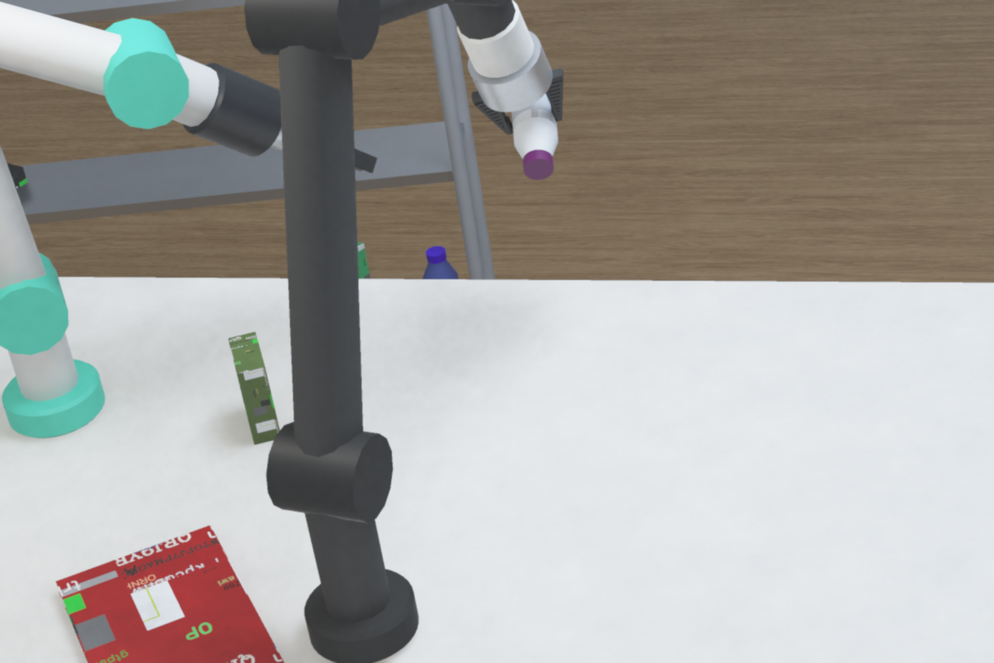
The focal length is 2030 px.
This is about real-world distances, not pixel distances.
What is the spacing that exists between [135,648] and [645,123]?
269.9 centimetres

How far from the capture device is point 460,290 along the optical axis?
2.248 meters

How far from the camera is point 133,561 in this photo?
189.6 cm

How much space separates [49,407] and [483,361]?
45.2 centimetres

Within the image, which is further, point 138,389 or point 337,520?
point 138,389

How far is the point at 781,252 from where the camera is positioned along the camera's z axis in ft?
12.499

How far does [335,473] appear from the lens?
5.431 feet

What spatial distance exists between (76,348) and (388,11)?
759 millimetres

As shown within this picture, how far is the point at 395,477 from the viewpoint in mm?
1976

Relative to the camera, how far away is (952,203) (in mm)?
3877

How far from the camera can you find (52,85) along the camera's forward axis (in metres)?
4.865

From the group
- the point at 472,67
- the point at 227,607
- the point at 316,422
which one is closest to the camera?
the point at 316,422

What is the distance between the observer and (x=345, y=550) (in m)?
1.708

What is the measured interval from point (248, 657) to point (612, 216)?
2.339 metres

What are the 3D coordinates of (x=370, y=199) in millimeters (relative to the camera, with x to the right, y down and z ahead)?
(-262, -274, 4191)

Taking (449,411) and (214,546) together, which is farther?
(449,411)

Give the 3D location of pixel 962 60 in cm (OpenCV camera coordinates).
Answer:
(100.2, -58.4, 436.5)

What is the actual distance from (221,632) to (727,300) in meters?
0.680

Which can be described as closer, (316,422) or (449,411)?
(316,422)

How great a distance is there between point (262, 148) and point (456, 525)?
0.428 meters

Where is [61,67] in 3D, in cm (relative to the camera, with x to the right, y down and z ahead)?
(-40.8, -24.7, 190.3)

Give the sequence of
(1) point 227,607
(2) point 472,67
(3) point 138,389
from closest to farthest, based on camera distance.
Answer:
1. (1) point 227,607
2. (2) point 472,67
3. (3) point 138,389

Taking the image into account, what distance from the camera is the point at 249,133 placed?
6.543 ft
